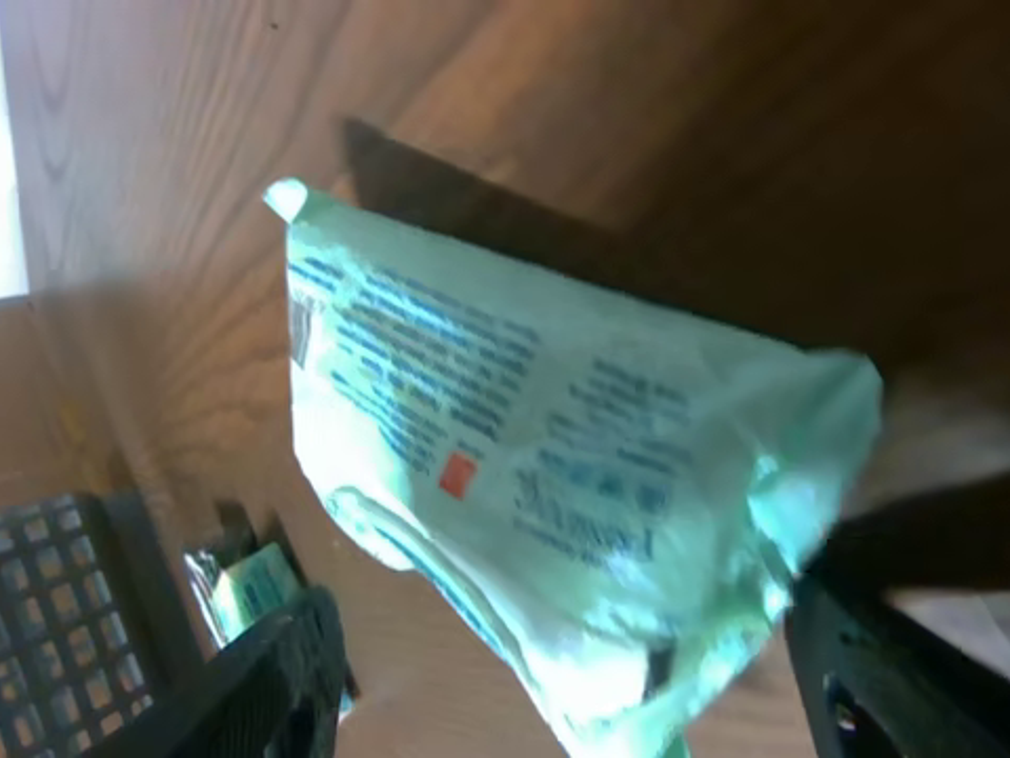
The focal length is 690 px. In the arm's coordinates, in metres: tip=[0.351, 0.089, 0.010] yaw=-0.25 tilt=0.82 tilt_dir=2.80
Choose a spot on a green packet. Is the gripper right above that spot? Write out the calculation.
Green packet: pixel (558, 485)
Where the gripper would land: (549, 626)
Offset right in the picture ~ 0.001 m
Offset up in the picture ~ 0.023 m
Picture right, in the arm's axes = (cos(yaw), sin(yaw)) = (cos(-0.25), sin(-0.25)) = (0.969, -0.247)
Picture up, in the arm's axes = (-sin(yaw), cos(yaw)) = (0.247, 0.969)
Move = offset right * picture right + offset up * picture up = 0.001 * (0.969, -0.247) + 0.023 * (0.247, 0.969) = (0.007, 0.022) m
Target = tip + move = (0.351, 0.089) + (0.007, 0.022) = (0.358, 0.111) m
Length of the move = sqrt(0.007**2 + 0.022**2) = 0.023 m
Lined up (within 0.02 m)? 0.023 >= 0.02, so no
